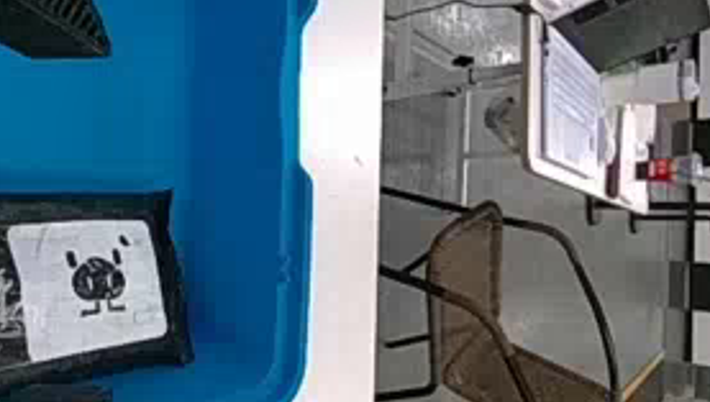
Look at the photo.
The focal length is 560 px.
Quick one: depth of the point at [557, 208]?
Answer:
Roughly 3.747 metres from the viewpoint.
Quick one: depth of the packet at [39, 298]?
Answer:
Roughly 0.208 metres from the viewpoint.
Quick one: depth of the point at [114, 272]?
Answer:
Roughly 0.237 metres from the viewpoint.
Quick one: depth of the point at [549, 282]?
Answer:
Roughly 3.670 metres from the viewpoint.
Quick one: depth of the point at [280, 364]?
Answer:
Roughly 0.275 metres from the viewpoint.
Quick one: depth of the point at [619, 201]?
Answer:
Roughly 1.529 metres from the viewpoint.
